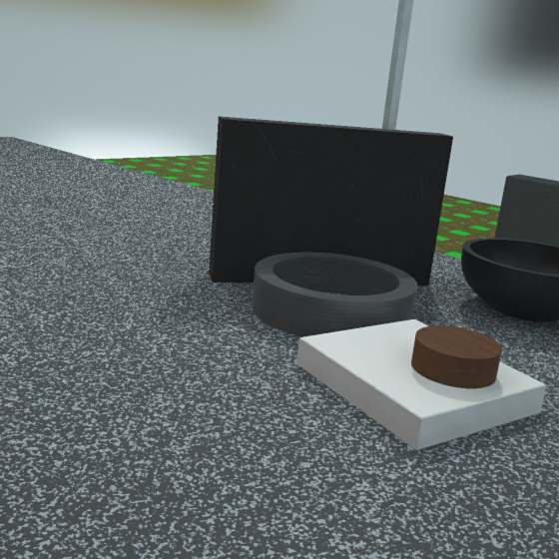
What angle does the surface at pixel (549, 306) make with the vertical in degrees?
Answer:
33°
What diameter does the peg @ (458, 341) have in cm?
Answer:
3.8 cm
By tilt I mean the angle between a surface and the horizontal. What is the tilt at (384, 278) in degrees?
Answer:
90°
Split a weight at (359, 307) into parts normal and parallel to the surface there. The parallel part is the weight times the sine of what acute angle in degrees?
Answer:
90°
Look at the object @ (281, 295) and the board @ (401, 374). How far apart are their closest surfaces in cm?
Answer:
0.7 cm
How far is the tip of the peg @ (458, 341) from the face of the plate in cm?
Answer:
1.4 cm
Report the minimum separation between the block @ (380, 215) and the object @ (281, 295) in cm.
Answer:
0.6 cm
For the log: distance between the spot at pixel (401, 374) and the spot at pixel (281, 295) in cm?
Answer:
9.4 cm
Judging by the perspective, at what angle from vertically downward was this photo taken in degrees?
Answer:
73°
